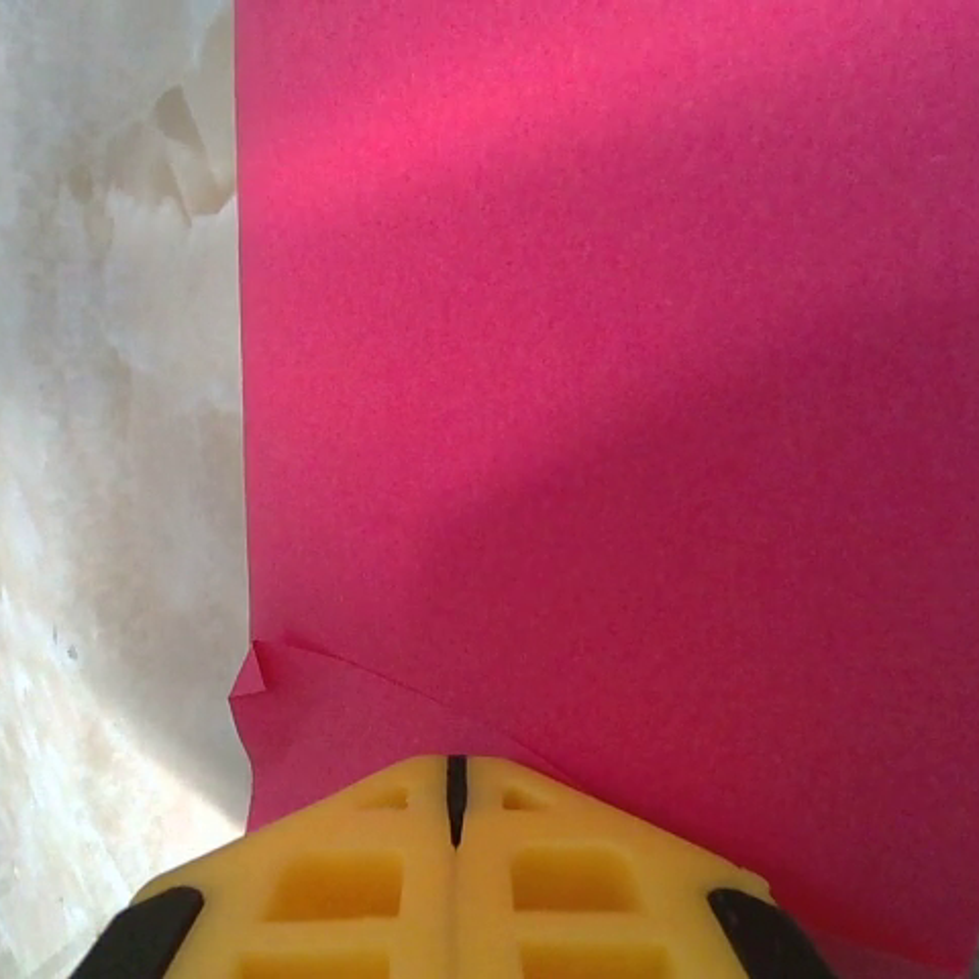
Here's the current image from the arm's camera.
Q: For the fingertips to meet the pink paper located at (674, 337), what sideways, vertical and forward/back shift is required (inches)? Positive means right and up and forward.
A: [+0.7, +2.1, +0.0]
